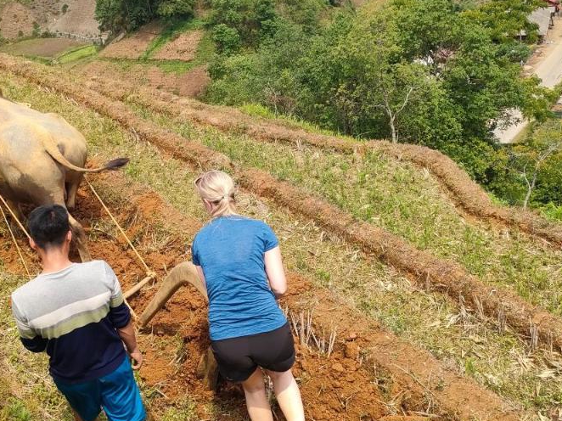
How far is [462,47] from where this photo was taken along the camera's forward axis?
19.6m

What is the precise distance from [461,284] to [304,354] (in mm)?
2751

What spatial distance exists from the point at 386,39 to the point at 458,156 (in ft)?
15.1

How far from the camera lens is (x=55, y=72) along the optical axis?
1393 cm

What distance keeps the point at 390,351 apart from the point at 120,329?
237cm

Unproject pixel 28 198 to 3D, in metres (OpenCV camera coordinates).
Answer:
(-2.75, -0.14, 6.07)

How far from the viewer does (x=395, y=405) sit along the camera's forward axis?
4484mm

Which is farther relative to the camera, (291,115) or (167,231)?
(291,115)

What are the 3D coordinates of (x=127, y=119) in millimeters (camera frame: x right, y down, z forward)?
(-2905, -1729, 10645)

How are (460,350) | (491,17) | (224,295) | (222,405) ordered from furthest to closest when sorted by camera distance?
(491,17) → (460,350) → (222,405) → (224,295)

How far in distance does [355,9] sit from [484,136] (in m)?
29.5

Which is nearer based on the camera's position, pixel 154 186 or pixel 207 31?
pixel 154 186

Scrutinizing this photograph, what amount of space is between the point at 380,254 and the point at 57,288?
5101mm

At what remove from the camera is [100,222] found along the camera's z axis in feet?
22.0

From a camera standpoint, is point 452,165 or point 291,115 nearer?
point 452,165

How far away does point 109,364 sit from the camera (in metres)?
3.39

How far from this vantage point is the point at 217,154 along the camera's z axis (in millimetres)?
9582

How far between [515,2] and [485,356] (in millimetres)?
27870

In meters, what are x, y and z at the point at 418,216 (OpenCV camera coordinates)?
(2.09, 0.09, 9.06)

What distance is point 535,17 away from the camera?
42.5m

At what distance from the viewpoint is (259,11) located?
4013cm

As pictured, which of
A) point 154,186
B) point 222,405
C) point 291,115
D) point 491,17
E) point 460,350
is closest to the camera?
point 222,405

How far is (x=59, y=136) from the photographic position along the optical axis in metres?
6.06
